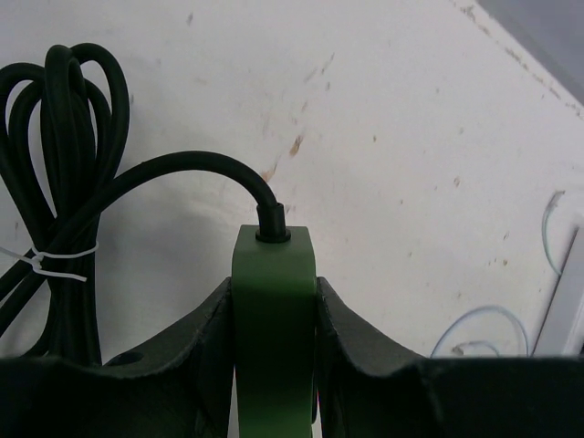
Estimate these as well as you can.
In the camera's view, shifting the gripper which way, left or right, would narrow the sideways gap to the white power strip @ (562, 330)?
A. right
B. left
A.
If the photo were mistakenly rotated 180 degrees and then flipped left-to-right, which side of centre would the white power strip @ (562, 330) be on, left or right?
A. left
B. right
B.
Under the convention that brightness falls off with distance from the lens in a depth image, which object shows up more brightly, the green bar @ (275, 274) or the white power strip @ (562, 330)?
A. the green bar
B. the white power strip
A.
